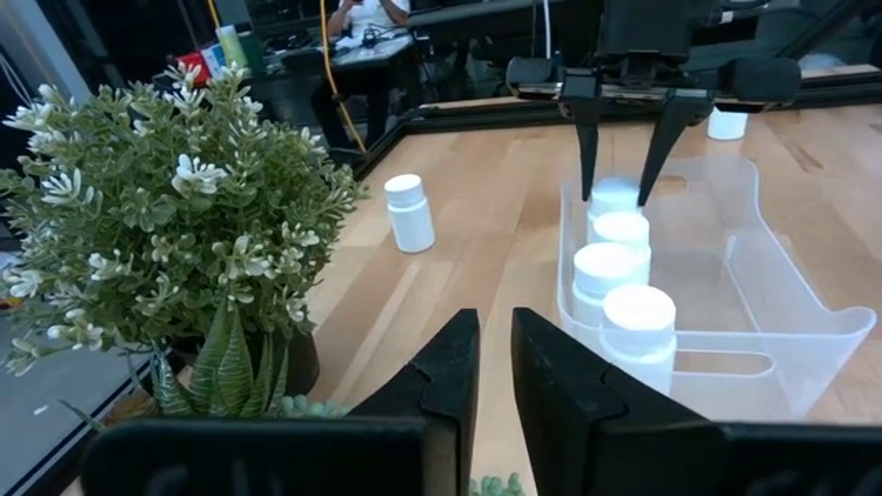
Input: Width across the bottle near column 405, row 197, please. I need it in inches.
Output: about 1.5 inches
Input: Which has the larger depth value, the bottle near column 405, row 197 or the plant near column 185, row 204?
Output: the bottle
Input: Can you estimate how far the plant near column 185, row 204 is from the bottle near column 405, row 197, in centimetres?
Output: about 24.0 centimetres
